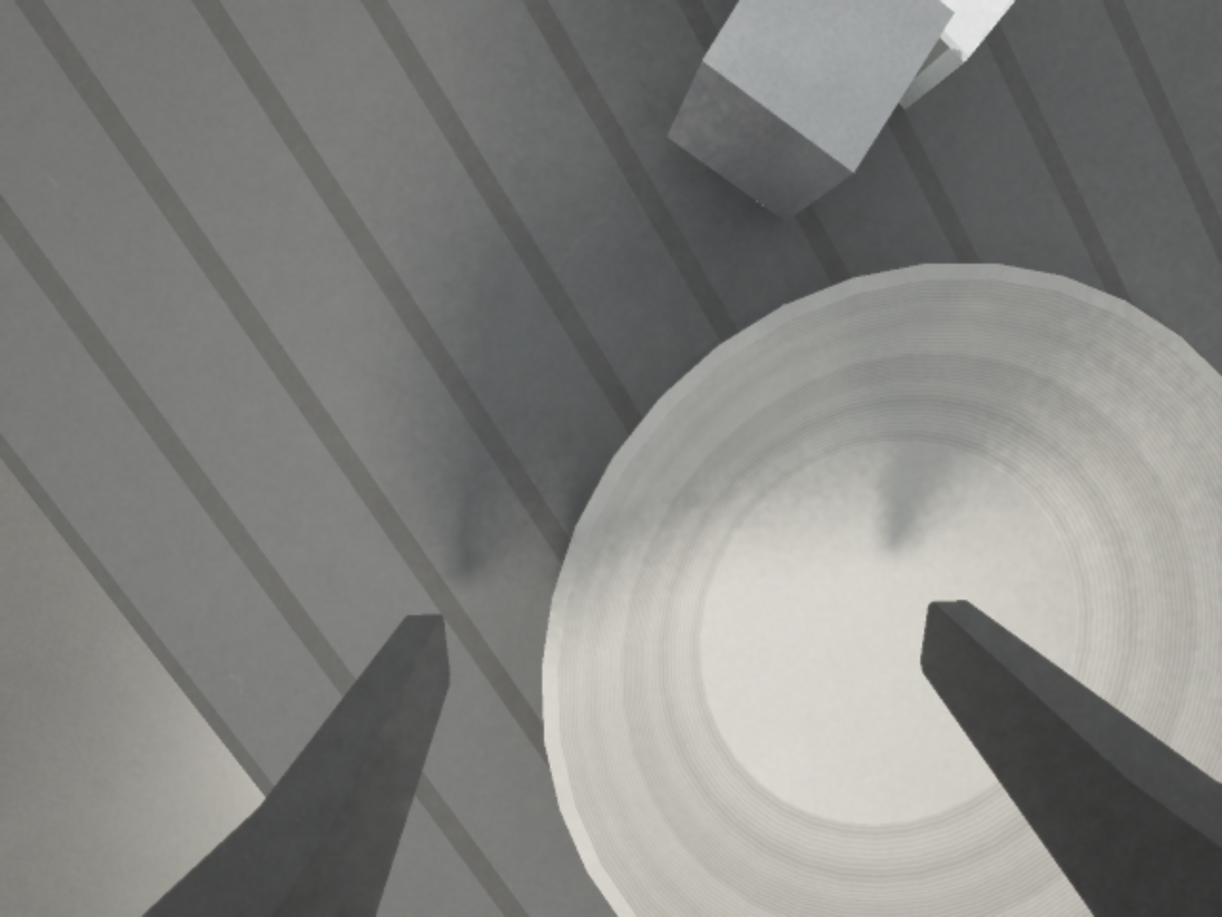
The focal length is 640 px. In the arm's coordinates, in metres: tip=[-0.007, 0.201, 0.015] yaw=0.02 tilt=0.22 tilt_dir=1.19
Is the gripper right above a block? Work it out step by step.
Block: at (802, 92)
Spot straight below the gripper: (666, 605)
Offset right in the picture ~ 0.020 m
Offset up in the picture ~ 0.095 m
Picture right, in the arm's axes = (cos(yaw), sin(yaw)) = (cos(0.02), sin(0.02)) = (1.000, 0.020)
Picture up, in the arm's axes = (-sin(yaw), cos(yaw)) = (-0.020, 1.000)
Move = offset right * picture right + offset up * picture up = 0.020 * (1.000, 0.020) + 0.095 * (-0.020, 1.000) = (0.018, 0.095) m
New position = tip + move = (-0.007, 0.201) + (0.018, 0.095) = (0.011, 0.296) m
Distance to move = sqrt(0.018**2 + 0.095**2) = 0.097 m
Lined up (within 0.02 m)? 0.097 >= 0.02, so no
